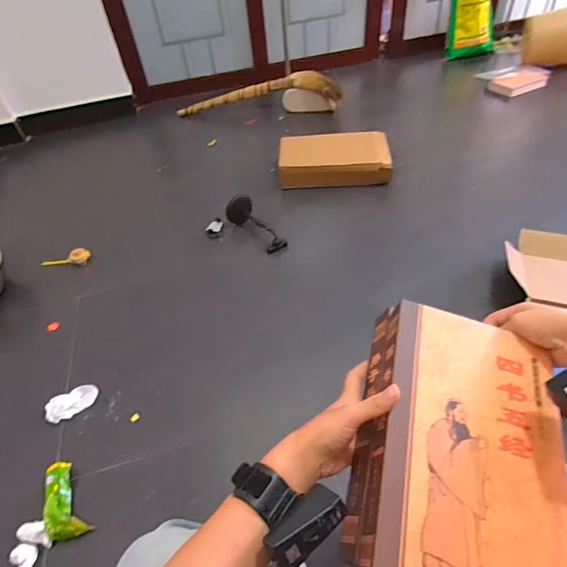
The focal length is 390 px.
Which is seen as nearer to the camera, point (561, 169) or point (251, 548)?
point (251, 548)

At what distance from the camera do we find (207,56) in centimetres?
238.8

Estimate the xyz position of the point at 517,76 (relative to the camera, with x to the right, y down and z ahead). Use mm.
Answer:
(1236, -1093, 2078)

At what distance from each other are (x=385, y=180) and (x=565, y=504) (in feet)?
4.524

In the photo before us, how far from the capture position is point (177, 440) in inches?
37.44

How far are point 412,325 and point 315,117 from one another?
2.007 m

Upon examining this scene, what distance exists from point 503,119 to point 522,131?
0.456 ft

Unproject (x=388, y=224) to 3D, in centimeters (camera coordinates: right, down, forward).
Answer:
(43.2, -24.5, 162.7)

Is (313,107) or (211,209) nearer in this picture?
(211,209)

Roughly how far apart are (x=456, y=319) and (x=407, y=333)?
0.206ft

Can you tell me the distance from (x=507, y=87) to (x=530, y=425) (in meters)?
2.294

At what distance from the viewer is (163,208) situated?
1.826 m

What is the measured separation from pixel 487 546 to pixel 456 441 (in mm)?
81

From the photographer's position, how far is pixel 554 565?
0.322m

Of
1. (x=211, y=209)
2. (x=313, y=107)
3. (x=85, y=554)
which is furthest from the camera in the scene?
(x=313, y=107)

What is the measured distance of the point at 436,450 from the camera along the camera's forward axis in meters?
0.360

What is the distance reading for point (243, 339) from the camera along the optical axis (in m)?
1.193

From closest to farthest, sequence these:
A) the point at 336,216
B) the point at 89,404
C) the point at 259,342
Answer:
the point at 89,404 < the point at 259,342 < the point at 336,216

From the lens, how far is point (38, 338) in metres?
1.240

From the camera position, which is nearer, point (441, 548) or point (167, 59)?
point (441, 548)

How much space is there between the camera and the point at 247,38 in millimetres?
2389

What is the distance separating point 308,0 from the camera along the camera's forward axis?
234.1 centimetres

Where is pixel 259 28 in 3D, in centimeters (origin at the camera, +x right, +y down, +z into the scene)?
(-14.7, -153.7, 237.5)
